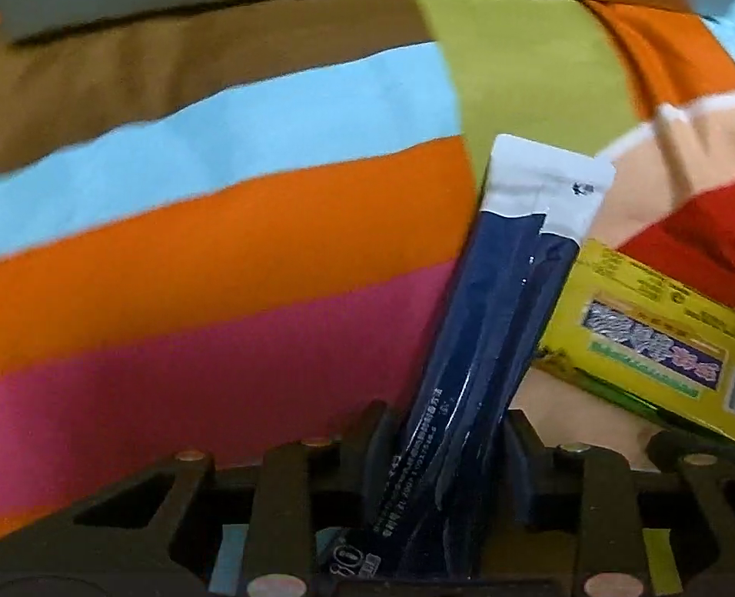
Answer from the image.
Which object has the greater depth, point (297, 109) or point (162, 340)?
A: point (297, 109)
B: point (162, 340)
A
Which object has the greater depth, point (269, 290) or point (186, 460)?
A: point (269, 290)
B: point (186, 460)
A
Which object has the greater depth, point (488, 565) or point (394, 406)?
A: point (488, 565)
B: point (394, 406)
B
